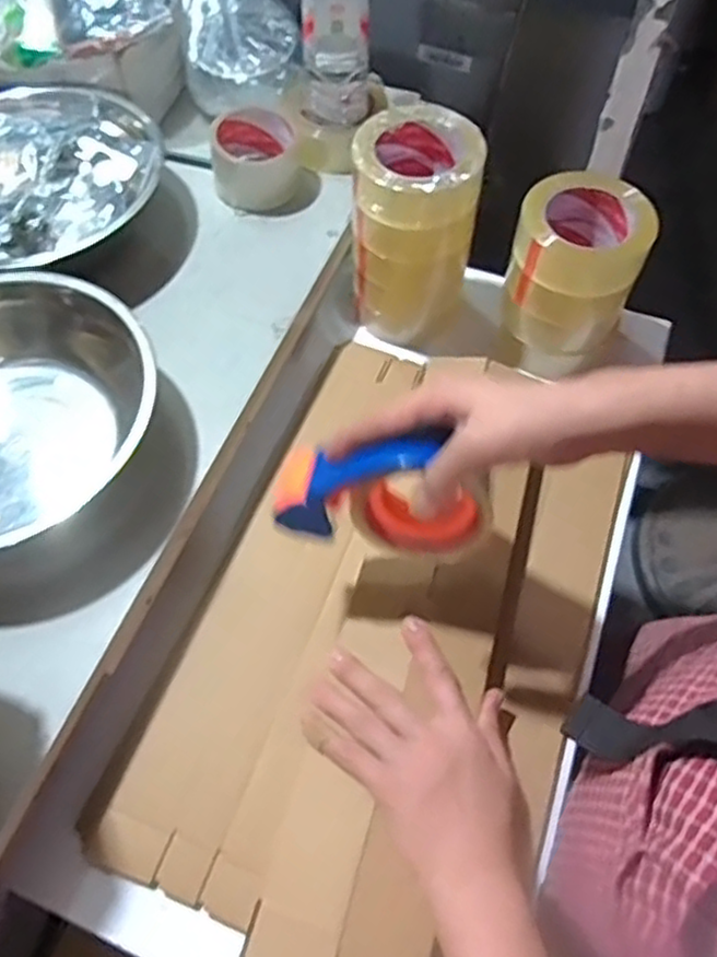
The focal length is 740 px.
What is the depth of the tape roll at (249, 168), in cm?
74.6
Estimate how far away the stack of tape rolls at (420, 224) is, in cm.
70.3
